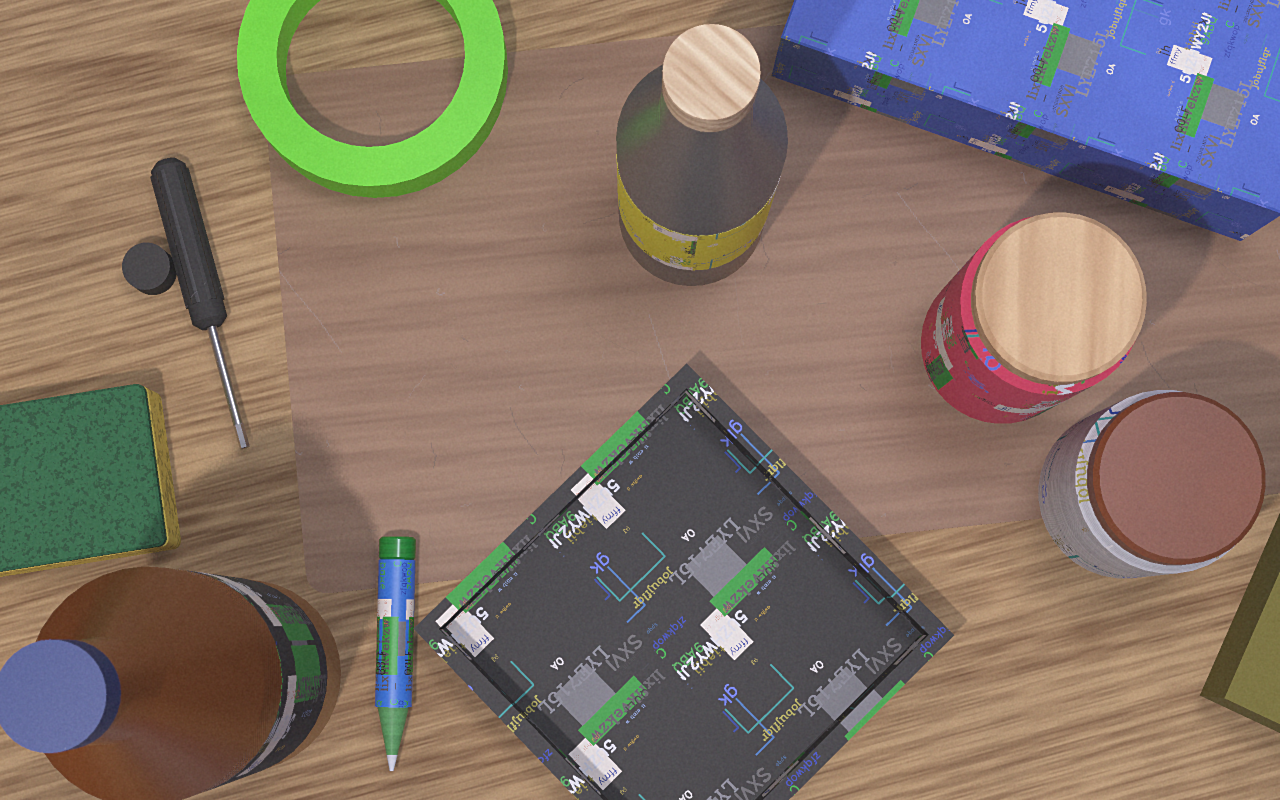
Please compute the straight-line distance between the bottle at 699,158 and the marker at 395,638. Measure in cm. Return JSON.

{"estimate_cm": 25.5}

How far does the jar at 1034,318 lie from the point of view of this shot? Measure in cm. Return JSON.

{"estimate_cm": 76.7}

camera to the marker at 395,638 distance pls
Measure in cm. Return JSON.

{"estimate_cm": 87.4}

